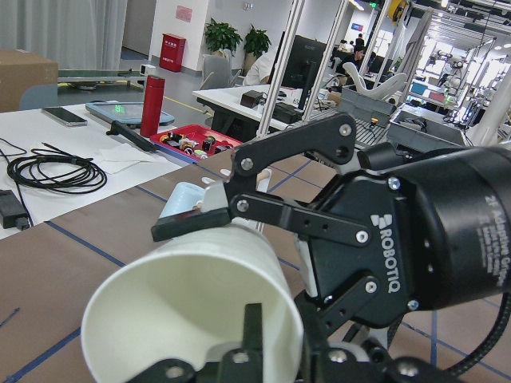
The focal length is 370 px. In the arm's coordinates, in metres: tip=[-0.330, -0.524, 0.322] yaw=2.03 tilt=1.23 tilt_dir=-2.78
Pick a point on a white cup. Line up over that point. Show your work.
White cup: at (174, 303)
Spot straight below the gripper: (274, 353)
Error right in the image ≈ -0.051 m
Error up in the image ≈ 0.042 m
Image right, in the arm's axes = (cos(yaw), sin(yaw)) = (cos(2.03), sin(2.03)) = (-0.443, 0.896)
Image up, in the arm's axes = (-sin(yaw), cos(yaw)) = (-0.896, -0.443)
Move = error right × image right + error up × image up = -0.051 × (-0.443, 0.896) + 0.042 × (-0.896, -0.443) = (-0.015, -0.064) m
Target = tip + move = (-0.330, -0.524) + (-0.015, -0.064) = (-0.345, -0.588) m
Length of the move = √((-0.015)² + (-0.064)²) = 0.066 m
Lined up before moving (within 0.02 m)? 0.066 ≥ 0.02, so no
